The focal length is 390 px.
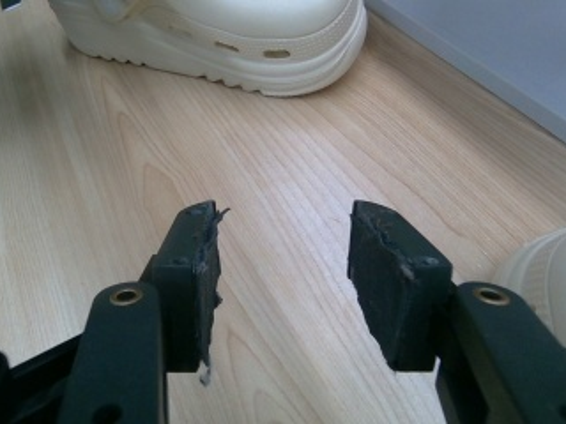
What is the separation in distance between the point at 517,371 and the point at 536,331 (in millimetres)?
12

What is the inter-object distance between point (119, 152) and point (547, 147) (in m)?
0.265

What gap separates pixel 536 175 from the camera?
21.9 cm

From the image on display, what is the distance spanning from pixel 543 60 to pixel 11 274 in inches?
13.98

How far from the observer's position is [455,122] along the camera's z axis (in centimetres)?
24.2

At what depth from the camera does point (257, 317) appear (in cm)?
19.6

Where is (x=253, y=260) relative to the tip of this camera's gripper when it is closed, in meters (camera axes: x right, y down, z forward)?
(-0.017, 0.020, 0.099)

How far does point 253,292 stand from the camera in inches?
7.97

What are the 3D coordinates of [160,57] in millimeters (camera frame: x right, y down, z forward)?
(-94, -118, 285)

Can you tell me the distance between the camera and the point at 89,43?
0.304 m

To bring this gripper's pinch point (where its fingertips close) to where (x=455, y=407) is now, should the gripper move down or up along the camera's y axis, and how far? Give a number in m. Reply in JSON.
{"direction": "down", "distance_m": 0.028}

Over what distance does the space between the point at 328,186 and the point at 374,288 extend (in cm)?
14.4

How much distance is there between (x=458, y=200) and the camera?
21.7 cm

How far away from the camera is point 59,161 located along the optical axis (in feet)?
0.866

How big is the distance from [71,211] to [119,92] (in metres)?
0.106

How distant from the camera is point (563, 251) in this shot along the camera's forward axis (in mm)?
145

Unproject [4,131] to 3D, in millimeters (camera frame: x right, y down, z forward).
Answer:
(-220, -64, 286)

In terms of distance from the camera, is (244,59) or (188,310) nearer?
(188,310)

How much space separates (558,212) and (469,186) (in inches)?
1.69

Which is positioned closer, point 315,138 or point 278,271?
point 278,271

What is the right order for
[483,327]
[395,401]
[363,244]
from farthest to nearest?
[395,401], [363,244], [483,327]

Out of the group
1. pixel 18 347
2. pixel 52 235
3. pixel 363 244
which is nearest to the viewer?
pixel 363 244

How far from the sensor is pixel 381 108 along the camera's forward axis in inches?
10.00

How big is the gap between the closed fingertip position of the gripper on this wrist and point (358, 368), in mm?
100

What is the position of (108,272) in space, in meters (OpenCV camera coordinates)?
(-0.102, 0.036, 0.217)

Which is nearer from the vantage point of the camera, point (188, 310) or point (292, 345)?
point (188, 310)

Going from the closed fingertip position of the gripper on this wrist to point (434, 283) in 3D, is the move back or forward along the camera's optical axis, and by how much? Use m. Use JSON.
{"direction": "back", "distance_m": 0.038}
